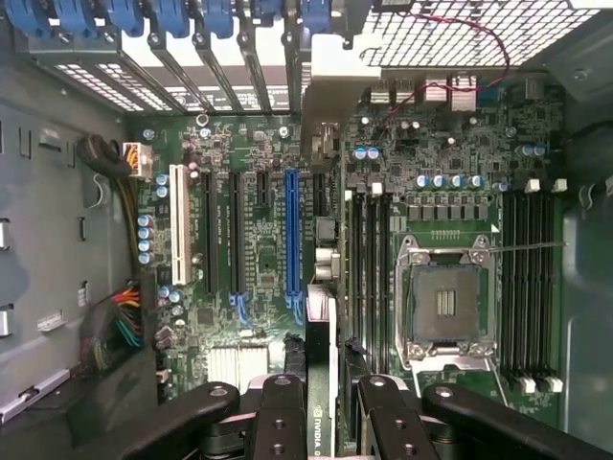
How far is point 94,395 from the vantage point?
0.195 meters

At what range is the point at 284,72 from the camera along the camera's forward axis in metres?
0.201

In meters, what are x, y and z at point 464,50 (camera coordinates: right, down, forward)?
(0.093, -0.108, 0.218)

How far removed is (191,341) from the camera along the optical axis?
0.282m

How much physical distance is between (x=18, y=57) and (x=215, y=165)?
0.129 m

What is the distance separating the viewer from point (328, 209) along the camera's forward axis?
0.925 ft

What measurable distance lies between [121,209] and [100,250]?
3.9cm

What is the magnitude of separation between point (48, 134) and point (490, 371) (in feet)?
1.085

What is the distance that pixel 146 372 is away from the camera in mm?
253

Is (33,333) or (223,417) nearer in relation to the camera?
(223,417)

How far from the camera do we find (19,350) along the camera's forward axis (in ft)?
0.568

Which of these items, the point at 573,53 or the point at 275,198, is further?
the point at 275,198

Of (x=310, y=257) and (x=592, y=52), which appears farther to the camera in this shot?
(x=310, y=257)

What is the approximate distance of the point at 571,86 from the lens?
230 millimetres

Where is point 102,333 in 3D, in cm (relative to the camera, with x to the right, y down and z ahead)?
(-11.9, 5.9, 22.0)

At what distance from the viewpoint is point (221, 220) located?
0.924ft

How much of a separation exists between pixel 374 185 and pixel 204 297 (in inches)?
5.91
